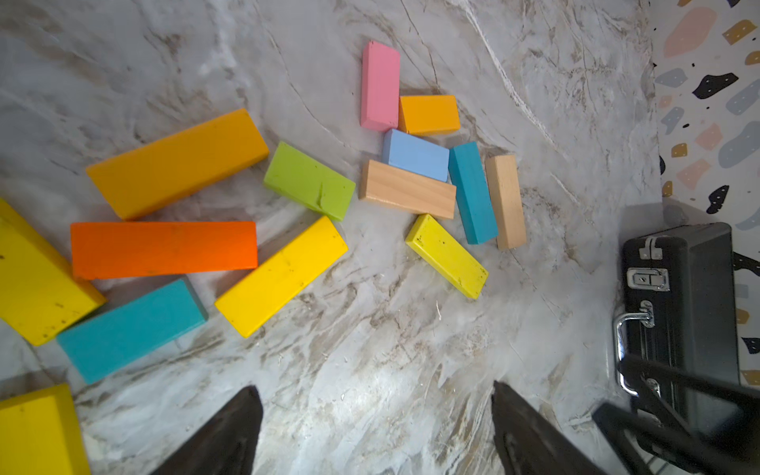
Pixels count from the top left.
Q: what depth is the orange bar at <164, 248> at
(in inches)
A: 6.2 in
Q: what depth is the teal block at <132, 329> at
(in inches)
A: 5.9 in
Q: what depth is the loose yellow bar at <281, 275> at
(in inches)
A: 7.2 in
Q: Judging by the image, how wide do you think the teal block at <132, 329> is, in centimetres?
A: 2.9 cm
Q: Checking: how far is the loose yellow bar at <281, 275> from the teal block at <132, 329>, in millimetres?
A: 83 mm
